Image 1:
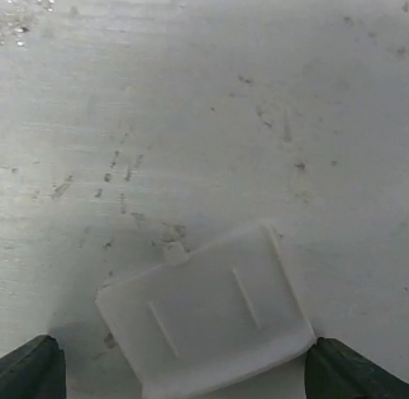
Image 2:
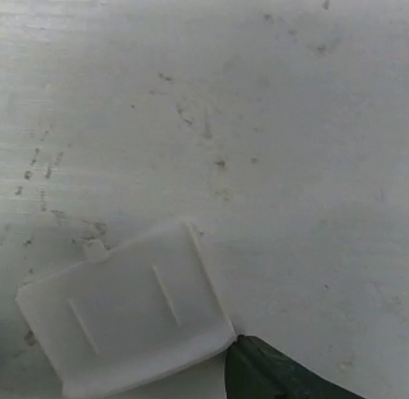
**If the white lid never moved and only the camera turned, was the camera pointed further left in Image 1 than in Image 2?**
yes

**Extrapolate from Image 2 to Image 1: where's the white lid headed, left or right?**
right

